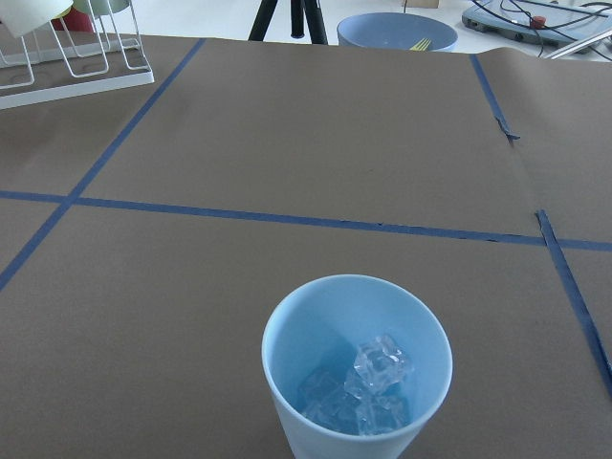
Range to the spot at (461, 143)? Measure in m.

0.462 metres from the camera.

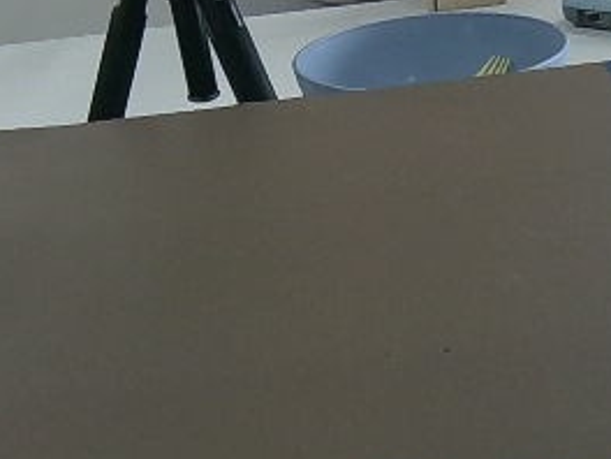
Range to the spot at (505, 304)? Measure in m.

0.411 metres from the camera.

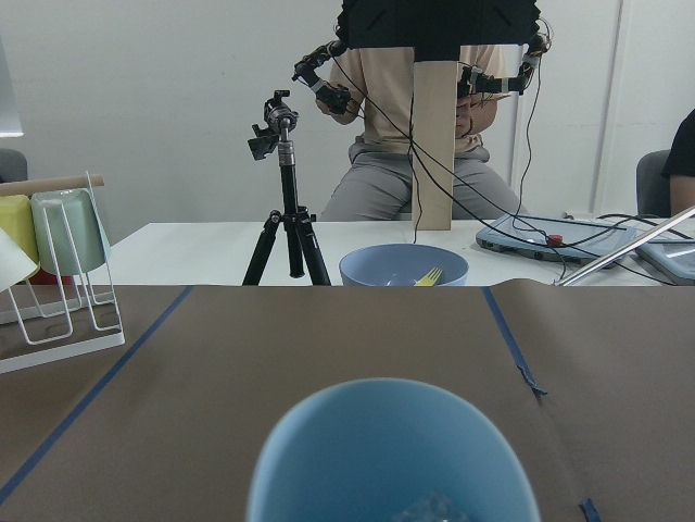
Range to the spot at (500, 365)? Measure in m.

0.492 metres from the camera.

